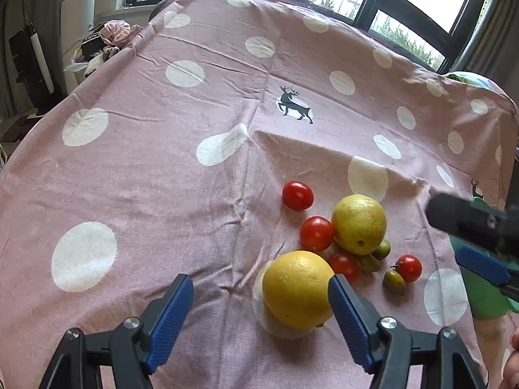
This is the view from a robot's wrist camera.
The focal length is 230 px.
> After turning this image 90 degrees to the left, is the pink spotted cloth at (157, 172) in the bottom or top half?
Bottom
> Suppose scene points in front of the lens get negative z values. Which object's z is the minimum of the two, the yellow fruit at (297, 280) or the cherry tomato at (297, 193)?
The cherry tomato
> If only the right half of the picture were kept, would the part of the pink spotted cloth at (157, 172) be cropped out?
Yes
